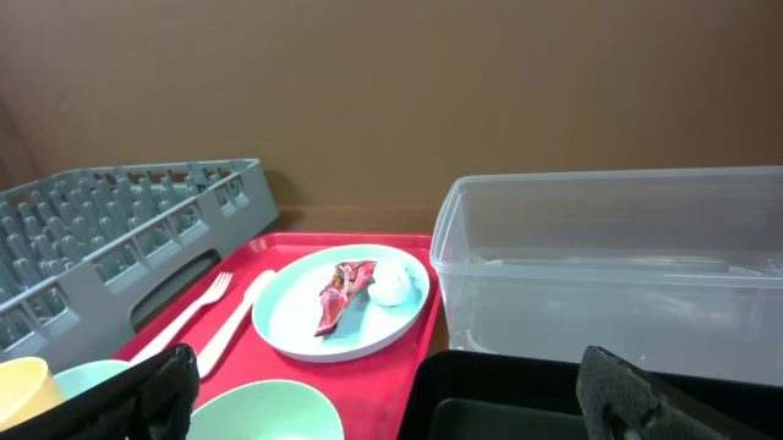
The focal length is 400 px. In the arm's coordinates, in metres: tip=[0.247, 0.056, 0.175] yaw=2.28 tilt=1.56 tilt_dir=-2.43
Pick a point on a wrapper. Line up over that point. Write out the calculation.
Wrapper: at (344, 291)
Spot straight below the gripper: below the image
Offset right in the image: about -0.071 m
Offset up in the image: about 0.283 m
Image right, in the arm's axes = (cos(yaw), sin(yaw)) = (cos(2.28), sin(2.28)) = (-0.651, 0.759)
Image up, in the arm's axes = (-sin(yaw), cos(yaw)) = (-0.759, -0.651)
Move = offset right * image right + offset up * image up = -0.071 * (-0.651, 0.759) + 0.283 * (-0.759, -0.651) = (-0.169, -0.238) m
New position = tip + move = (0.247, 0.056) + (-0.169, -0.238) = (0.078, -0.182) m
Distance to move = sqrt((-0.169)^2 + (-0.238)^2) = 0.292 m
Lined up to begin with (within 0.02 m)? 0.292 >= 0.02, so no
